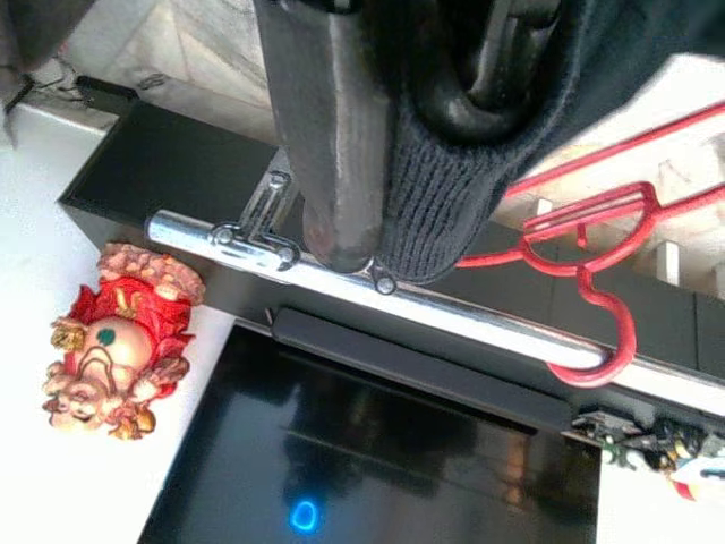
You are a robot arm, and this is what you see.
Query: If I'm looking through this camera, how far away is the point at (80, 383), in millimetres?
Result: 979 mm
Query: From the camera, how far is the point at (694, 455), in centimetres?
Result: 97.1 cm
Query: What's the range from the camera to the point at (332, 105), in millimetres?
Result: 77 mm
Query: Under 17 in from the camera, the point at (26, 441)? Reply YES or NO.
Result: NO
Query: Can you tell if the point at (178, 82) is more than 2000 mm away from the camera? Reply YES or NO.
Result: NO
